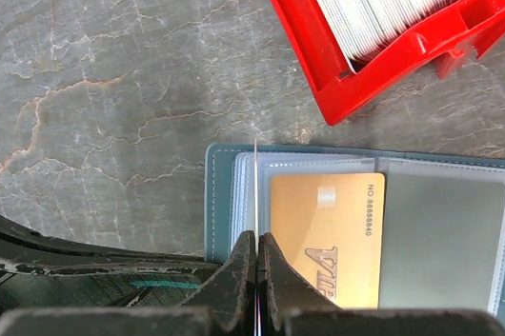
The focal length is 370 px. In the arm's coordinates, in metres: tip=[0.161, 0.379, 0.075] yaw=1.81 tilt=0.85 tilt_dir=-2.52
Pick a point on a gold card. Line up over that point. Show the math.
Gold card: pixel (326, 216)
Going straight down, the gripper lands at: (275, 231)
Offset right in the picture ~ 0.021 m
Offset up in the picture ~ 0.007 m
Picture right, in the arm's axes = (cos(yaw), sin(yaw)) = (cos(1.81), sin(1.81)) = (-0.237, 0.972)
Picture up, in the arm's axes = (-sin(yaw), cos(yaw)) = (-0.972, -0.237)
Move = offset right * picture right + offset up * picture up = 0.021 * (-0.237, 0.972) + 0.007 * (-0.972, -0.237) = (-0.012, 0.019) m
New position = tip + move = (0.161, 0.379) + (-0.012, 0.019) = (0.149, 0.398) m
Distance to move = sqrt((-0.012)**2 + 0.019**2) = 0.022 m
Lined up before moving (within 0.02 m)? 0.022 >= 0.02, so no
